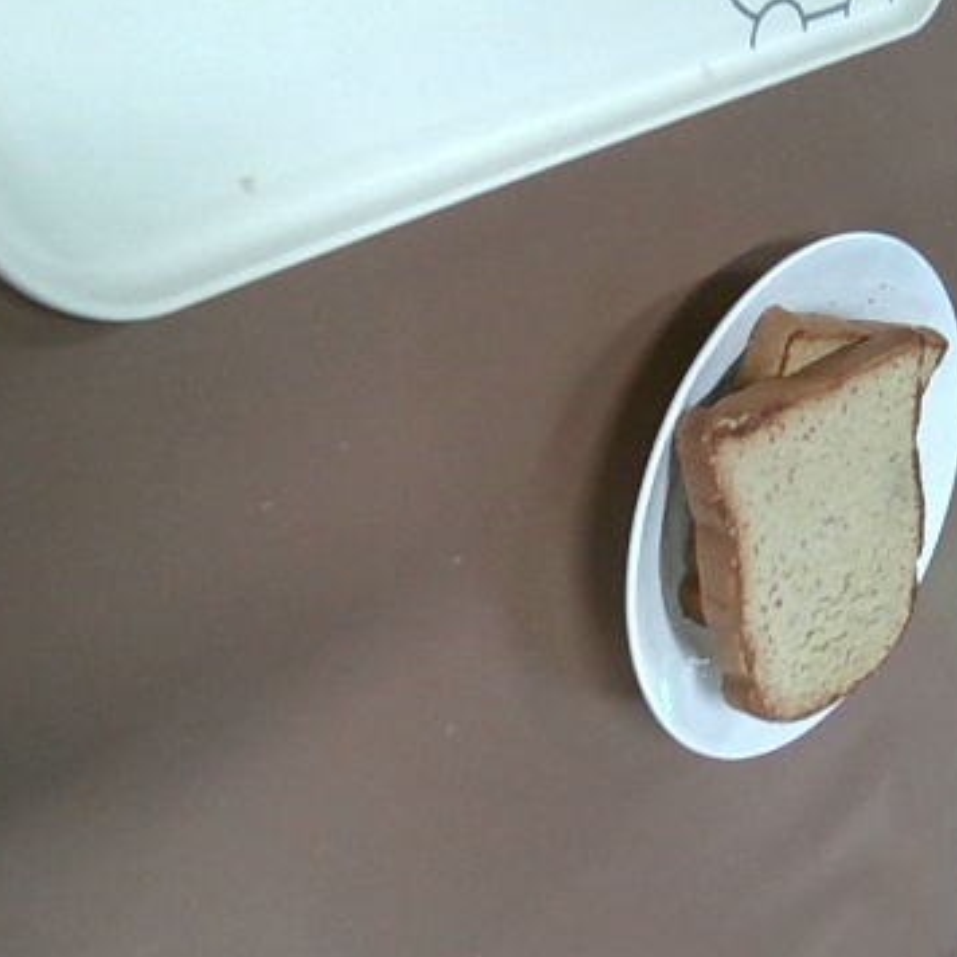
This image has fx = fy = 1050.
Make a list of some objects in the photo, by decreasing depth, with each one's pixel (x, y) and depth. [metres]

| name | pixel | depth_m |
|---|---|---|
| bread slice | [805, 487] | 0.382 |
| bread slice | [783, 342] | 0.371 |

